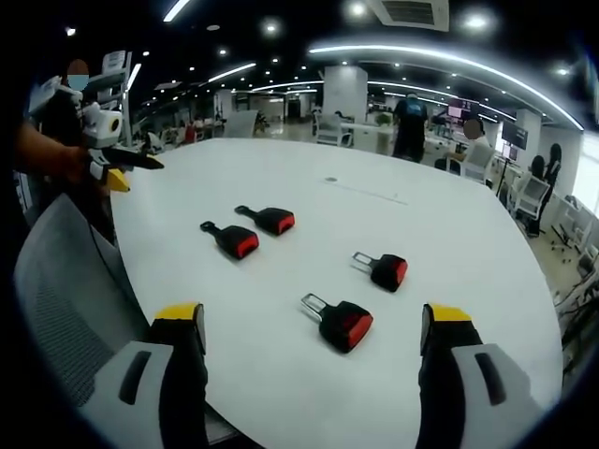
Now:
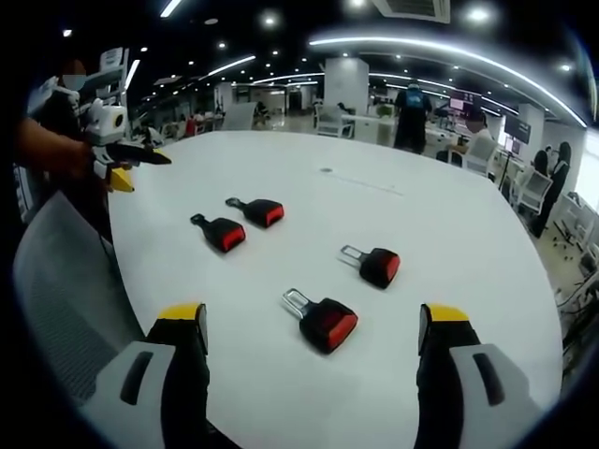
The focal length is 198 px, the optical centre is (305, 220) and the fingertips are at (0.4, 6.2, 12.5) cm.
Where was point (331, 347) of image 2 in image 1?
[350, 346]
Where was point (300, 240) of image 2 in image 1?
[312, 248]
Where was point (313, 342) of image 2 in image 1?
[332, 343]
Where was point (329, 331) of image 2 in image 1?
[349, 331]
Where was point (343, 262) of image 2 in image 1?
[354, 268]
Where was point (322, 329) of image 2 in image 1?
[342, 329]
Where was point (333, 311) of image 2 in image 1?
[351, 313]
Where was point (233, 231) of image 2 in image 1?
[246, 239]
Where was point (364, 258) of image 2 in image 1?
[375, 264]
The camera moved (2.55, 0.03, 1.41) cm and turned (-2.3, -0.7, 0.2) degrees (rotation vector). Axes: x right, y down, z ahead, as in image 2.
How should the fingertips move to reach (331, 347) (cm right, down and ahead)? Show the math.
In image 1: (350, 346)
Lens distortion: too large to triangulate
Depth by eye ≈ 17.2 cm
Right of the camera ≈ 2.7 cm
Down from the camera ≈ 13.1 cm
Offset = (right, down, depth) - fingertips = (2.7, 13.1, 17.2) - (0.4, 6.2, 12.5) = (2.3, 6.9, 4.7) cm
Between the fingers? no
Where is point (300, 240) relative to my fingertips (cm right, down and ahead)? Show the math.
In image 1: (312, 248)
Lens distortion: small
Corrected for the turn = (312, 248) rotated by (2.3, 0.7, -0.2) degrees = (314, 240)
Parallax in x = 314 - 300 = 14 px
Pixels from centre = 314 - 305 = 9 px
Depth = (focal length · move right - pixels from centre · move ahead) / parallax = (198 · 2.55 - 9 · 1.41) / 14 = (504.9 - 12.69) / 14 = 492.21 / 14 = 35.2 cm
Right of the camera = (x - centre x) · depth / focal length = (300 - 305) · 35.2 / 198 = -0.9 cm
Down from the camera = (y - centre y) · depth / focal length = (240 - 220) · 35.2 / 198 = 3.6 cm
Offset = (right, down, depth) - fingertips = (-0.9, 3.6, 35.2) - (0.4, 6.2, 12.5) = (-1.3, -2.6, 22.7) cm
Between the fingers? no
